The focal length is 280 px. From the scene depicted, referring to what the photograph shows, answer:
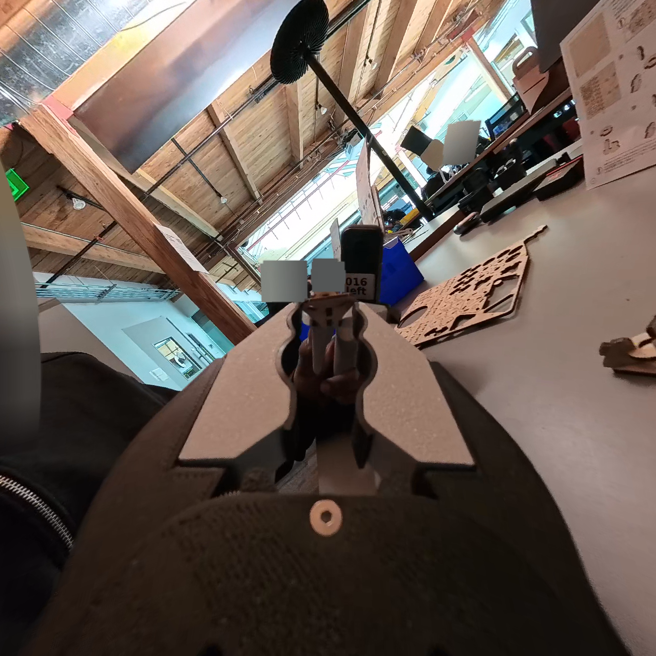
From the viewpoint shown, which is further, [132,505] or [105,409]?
[105,409]

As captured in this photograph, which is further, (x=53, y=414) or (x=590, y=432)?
(x=53, y=414)

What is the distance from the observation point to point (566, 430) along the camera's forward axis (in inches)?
5.15

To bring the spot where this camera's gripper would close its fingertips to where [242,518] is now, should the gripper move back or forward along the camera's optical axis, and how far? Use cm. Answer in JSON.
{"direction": "back", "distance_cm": 10.3}

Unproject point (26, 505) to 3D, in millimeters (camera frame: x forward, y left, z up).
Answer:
(186, 204, -120)

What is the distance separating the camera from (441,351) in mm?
278

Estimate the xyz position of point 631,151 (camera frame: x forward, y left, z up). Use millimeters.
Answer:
(286, -316, 183)

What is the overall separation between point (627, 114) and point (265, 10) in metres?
2.78

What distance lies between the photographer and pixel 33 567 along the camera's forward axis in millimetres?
170

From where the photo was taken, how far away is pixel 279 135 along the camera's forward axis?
4.97 meters

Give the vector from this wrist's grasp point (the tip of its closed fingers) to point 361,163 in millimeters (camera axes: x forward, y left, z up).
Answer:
(1199, -167, 795)

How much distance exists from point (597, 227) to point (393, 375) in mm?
306

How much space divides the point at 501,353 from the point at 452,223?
749mm

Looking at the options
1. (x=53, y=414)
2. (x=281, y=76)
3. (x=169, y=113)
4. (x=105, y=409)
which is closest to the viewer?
(x=53, y=414)

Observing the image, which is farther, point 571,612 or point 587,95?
point 587,95

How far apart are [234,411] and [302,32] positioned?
2.07 metres

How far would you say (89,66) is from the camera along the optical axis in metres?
1.82

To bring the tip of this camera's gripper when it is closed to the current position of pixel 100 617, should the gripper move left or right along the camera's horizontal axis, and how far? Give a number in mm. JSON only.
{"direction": "left", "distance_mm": 32}

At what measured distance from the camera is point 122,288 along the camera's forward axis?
4401mm

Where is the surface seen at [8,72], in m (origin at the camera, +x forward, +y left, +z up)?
(1.406, 1.631, 1.303)

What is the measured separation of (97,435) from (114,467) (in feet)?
0.89

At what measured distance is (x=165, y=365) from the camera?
4387mm

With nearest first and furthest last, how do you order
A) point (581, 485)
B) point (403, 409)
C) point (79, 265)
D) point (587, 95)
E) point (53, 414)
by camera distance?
point (403, 409) < point (581, 485) < point (53, 414) < point (587, 95) < point (79, 265)

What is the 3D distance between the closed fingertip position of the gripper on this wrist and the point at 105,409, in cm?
28.6

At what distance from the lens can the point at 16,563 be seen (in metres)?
0.17

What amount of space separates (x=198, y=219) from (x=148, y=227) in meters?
3.42

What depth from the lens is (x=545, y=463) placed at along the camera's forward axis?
0.13m
